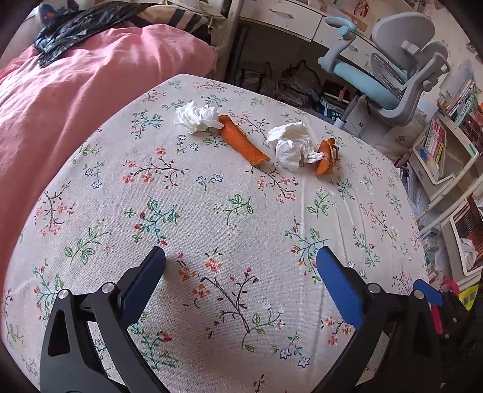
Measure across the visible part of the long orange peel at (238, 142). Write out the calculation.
Actual size ≈ 1.9 cm
Endpoints: (233, 148), (246, 135)
Size in the image = √((246 - 233)² + (148 - 135)²) = 18 px
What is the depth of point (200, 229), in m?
0.13
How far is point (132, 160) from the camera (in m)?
0.15
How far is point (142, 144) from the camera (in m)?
0.17
